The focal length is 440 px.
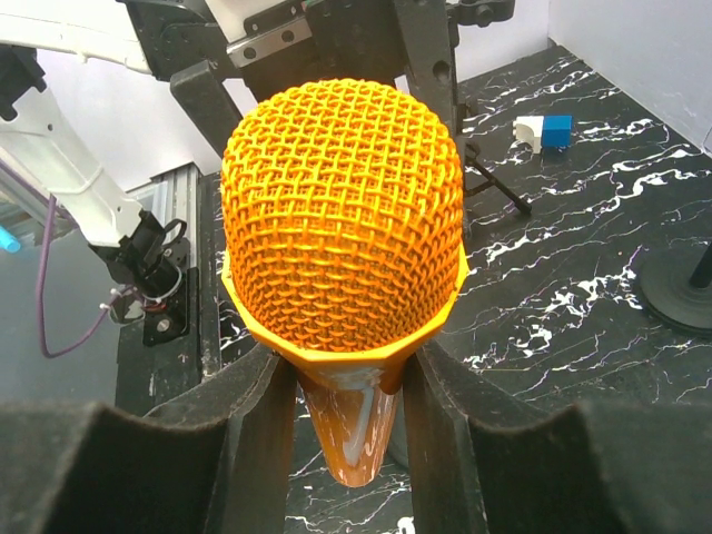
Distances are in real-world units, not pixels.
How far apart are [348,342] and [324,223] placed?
2.5 cm

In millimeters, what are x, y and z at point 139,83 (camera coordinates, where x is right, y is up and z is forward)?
(-370, 319, 736)

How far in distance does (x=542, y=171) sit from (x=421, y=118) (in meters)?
0.62

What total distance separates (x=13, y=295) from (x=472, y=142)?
0.84 meters

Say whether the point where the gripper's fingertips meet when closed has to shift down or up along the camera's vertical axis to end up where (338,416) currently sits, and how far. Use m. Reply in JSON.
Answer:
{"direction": "down", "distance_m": 0.021}

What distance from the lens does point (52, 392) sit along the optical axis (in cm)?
61.8

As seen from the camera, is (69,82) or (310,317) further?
(69,82)

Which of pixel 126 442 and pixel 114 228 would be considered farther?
pixel 114 228

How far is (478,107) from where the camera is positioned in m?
0.76

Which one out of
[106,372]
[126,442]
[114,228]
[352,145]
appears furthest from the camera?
[106,372]

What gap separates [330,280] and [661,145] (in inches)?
27.79

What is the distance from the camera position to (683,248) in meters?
0.50

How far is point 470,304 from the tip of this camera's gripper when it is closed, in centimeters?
40.8

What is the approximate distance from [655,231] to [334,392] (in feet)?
1.85

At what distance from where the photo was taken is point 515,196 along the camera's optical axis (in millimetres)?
582

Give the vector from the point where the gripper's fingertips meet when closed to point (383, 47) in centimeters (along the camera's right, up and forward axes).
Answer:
(1.4, 12.7, 5.9)

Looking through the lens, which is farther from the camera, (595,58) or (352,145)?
(595,58)

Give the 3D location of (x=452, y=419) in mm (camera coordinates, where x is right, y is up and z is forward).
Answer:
(15, -23, 68)

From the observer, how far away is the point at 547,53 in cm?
79.9

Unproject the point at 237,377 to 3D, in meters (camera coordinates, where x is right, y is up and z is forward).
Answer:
(-0.025, -0.022, 0.092)

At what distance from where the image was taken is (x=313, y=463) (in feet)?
1.53

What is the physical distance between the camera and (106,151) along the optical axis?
2.669 feet

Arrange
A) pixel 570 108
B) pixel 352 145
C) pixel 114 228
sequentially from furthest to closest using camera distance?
pixel 570 108
pixel 114 228
pixel 352 145

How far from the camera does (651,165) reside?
58.8 centimetres

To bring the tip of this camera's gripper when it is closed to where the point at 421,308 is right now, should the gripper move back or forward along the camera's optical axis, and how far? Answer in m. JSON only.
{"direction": "back", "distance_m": 0.064}

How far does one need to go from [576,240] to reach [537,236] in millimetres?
46

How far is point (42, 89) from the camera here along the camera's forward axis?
0.43 meters
